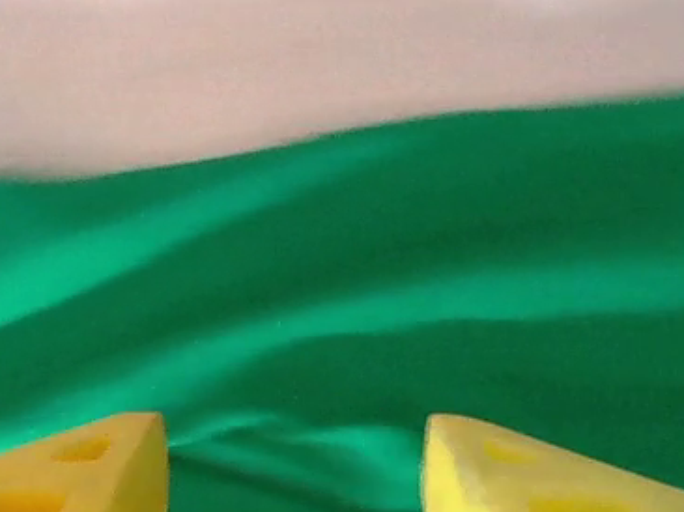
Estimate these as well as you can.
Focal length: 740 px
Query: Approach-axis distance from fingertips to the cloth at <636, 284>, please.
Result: 69 mm
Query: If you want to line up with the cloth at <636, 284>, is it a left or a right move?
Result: right
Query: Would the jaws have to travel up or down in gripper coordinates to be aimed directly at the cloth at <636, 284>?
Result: down
